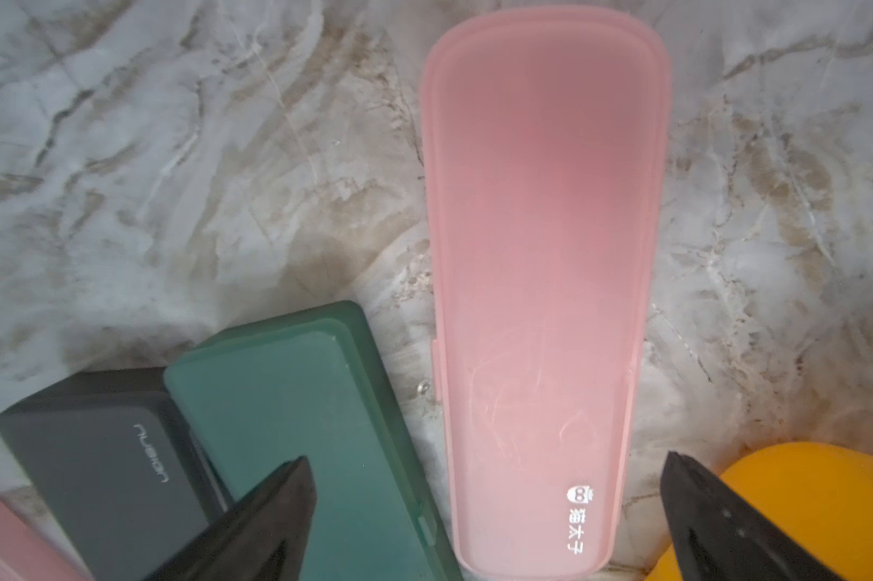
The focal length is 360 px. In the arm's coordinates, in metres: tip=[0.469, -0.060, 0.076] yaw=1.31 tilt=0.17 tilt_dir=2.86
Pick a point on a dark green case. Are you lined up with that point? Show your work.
Dark green case: at (301, 394)
Spot straight below the gripper: (487, 373)
Error right in the image ~ -0.068 m
Error up in the image ~ -0.002 m
Image right, in the arm's axes = (cos(yaw), sin(yaw)) = (cos(1.31), sin(1.31)) = (0.258, 0.966)
Image up, in the arm's axes = (-sin(yaw), cos(yaw)) = (-0.966, 0.258)
Move = error right * image right + error up * image up = -0.068 * (0.258, 0.966) + (-0.002) * (-0.966, 0.258) = (-0.016, -0.066) m
Goal = tip + move = (0.469, -0.060) + (-0.016, -0.066) = (0.453, -0.126) m
Distance to move = sqrt((-0.016)**2 + (-0.066)**2) = 0.068 m
Lined up (within 0.02 m)? 0.068 >= 0.02, so no
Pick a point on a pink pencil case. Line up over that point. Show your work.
Pink pencil case: at (540, 250)
Spot straight below the gripper: (487, 373)
Error right in the image ~ 0.017 m
Error up in the image ~ 0.047 m
Image right, in the arm's axes = (cos(yaw), sin(yaw)) = (cos(1.31), sin(1.31)) = (0.258, 0.966)
Image up, in the arm's axes = (-sin(yaw), cos(yaw)) = (-0.966, 0.258)
Move = error right * image right + error up * image up = 0.017 * (0.258, 0.966) + 0.047 * (-0.966, 0.258) = (-0.041, 0.029) m
Goal = tip + move = (0.469, -0.060) + (-0.041, 0.029) = (0.428, -0.031) m
Distance to move = sqrt((-0.041)**2 + 0.029**2) = 0.050 m
Already lined up (within 0.02 m)? 0.050 >= 0.02, so no
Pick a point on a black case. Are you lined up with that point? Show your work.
Black case: at (105, 467)
Spot straight below the gripper: (487, 373)
Error right in the image ~ -0.152 m
Error up in the image ~ -0.034 m
Image right, in the arm's axes = (cos(yaw), sin(yaw)) = (cos(1.31), sin(1.31)) = (0.258, 0.966)
Image up, in the arm's axes = (-sin(yaw), cos(yaw)) = (-0.966, 0.258)
Move = error right * image right + error up * image up = -0.152 * (0.258, 0.966) + (-0.034) * (-0.966, 0.258) = (-0.006, -0.156) m
Goal = tip + move = (0.469, -0.060) + (-0.006, -0.156) = (0.463, -0.216) m
Distance to move = sqrt((-0.006)**2 + (-0.156)**2) = 0.156 m
Lined up (within 0.02 m)? 0.156 >= 0.02, so no
